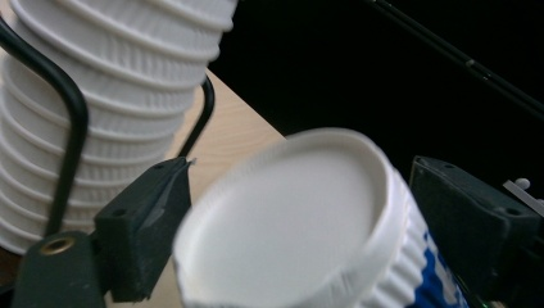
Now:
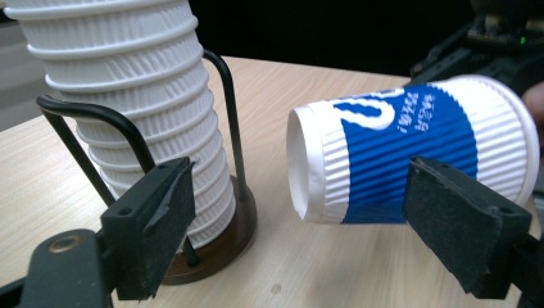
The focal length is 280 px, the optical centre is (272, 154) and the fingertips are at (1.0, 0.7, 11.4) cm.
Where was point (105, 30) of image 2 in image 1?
[132, 11]
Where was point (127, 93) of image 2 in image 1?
[105, 77]
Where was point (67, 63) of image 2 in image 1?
[57, 5]
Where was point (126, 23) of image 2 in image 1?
[157, 20]
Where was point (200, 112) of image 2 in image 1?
[163, 132]
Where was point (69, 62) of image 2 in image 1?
[62, 7]
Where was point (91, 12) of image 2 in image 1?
out of view
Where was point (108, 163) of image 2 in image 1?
[17, 123]
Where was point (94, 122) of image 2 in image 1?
[37, 77]
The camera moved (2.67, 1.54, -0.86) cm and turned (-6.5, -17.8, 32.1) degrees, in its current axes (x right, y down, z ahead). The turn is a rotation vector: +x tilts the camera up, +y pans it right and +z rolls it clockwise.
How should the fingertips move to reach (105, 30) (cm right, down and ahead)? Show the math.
Match in image 1: (132, 11)
Lens distortion: small
Without the rotation = (132, 11) rotated by (6.5, 17.8, -32.1) degrees = (165, 60)
Parallax in x = 165 - 105 = 60 px
Pixels from centre = 165 - 272 = -107 px
Depth = (focal length * move right - pixels from centre * move ahead) / parallax = (280 * 2.67 - (-107) * (-0.86)) / 60 = (747.6 - 92.02) / 60 = 655.58 / 60 = 10.9 cm
Right of the camera = (x - centre x) * depth / focal length = (105 - 272) * 10.9 / 280 = -6.5 cm
Down from the camera = (y - centre y) * depth / focal length = (30 - 154) * 10.9 / 280 = -4.8 cm
From the fingertips = (right, down, depth) - fingertips = (-6.5, -4.8, 10.9) - (1.0, 0.7, 11.4) = (-7.5, -5.5, -0.5) cm
Would closing now pinch that exact spot? no
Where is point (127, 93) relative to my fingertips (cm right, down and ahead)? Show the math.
Match in image 1: (105, 77)
Lens distortion: small
Without the rotation = (105, 77) rotated by (6.5, 17.8, -32.1) degrees = (181, 124)
Parallax in x = 181 - 127 = 54 px
Pixels from centre = 181 - 272 = -91 px
Depth = (focal length * move right - pixels from centre * move ahead) / parallax = (280 * 2.67 - (-91) * (-0.86)) / 54 = (747.6 - 78.26) / 54 = 669.34 / 54 = 12.4 cm
Right of the camera = (x - centre x) * depth / focal length = (127 - 272) * 12.4 / 280 = -6.4 cm
Down from the camera = (y - centre y) * depth / focal length = (93 - 154) * 12.4 / 280 = -2.7 cm
From the fingertips = (right, down, depth) - fingertips = (-6.4, -2.7, 12.4) - (1.0, 0.7, 11.4) = (-7.4, -3.4, 1.0) cm
Would closing now pinch that exact spot? no
